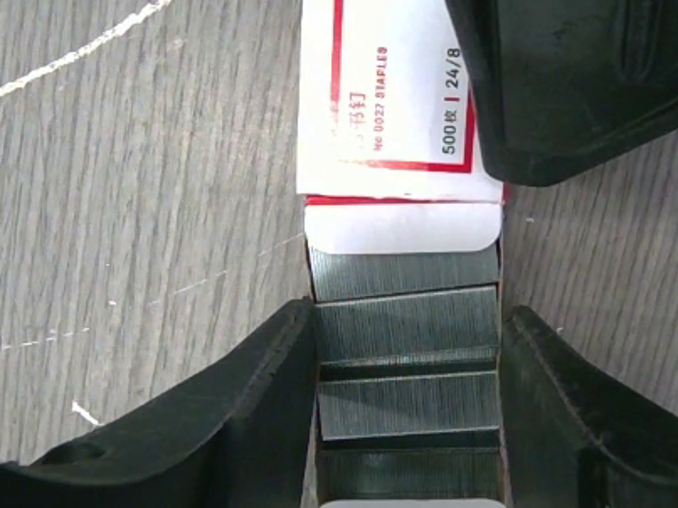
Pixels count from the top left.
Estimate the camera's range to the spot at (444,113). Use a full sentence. In camera coordinates, the spot at (444,113) has a depth of 0.131 m.
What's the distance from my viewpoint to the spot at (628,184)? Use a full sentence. The spot at (628,184) has a depth from the camera of 0.141 m.
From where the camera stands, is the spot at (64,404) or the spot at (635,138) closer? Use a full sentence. In this photo, of the spot at (64,404) and the spot at (635,138), the one closer to the camera is the spot at (635,138).
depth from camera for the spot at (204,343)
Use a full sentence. The z-distance from the camera to the spot at (204,343) is 0.158 m.
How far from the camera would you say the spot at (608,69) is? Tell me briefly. The depth at the spot at (608,69) is 0.095 m.
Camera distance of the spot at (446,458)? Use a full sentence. Looking through the camera, the spot at (446,458) is about 0.146 m away.
